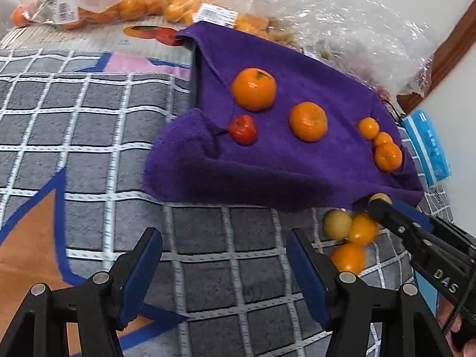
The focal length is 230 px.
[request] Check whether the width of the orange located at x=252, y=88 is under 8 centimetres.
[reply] yes
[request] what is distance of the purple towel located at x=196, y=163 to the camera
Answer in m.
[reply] Around 0.136 metres.
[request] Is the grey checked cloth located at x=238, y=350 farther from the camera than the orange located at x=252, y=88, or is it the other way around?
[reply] My answer is the orange.
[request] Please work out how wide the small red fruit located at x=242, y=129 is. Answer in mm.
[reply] Around 22 millimetres, I'd say.
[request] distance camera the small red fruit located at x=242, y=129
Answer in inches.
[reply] Its depth is about 7.2 inches.
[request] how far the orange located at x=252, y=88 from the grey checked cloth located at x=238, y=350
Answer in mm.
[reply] They're about 207 millimetres apart.
